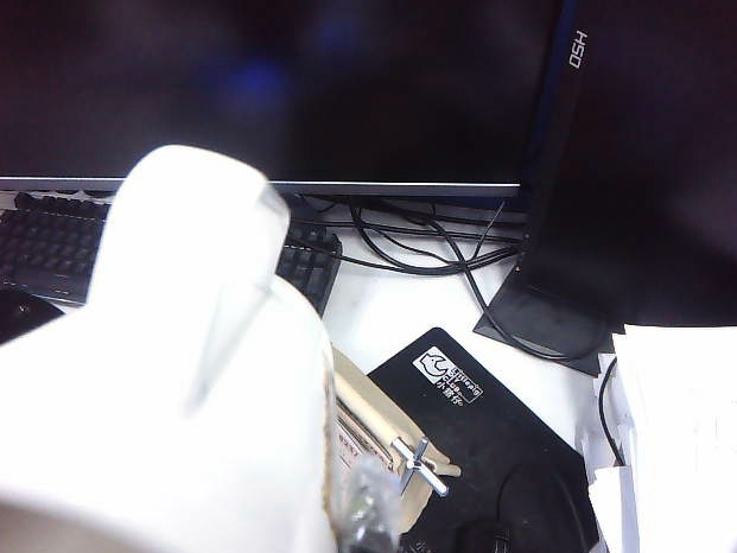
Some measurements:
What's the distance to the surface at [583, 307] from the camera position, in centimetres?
Approximately 59.9 cm.
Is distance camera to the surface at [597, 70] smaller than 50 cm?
yes
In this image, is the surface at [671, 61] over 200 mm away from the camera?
yes
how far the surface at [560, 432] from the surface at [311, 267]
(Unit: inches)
My estimate is 12.3 in.
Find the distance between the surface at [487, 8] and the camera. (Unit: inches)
The surface at [487, 8] sits about 16.4 in away.
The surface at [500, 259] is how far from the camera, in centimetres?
That's 67.1 cm.
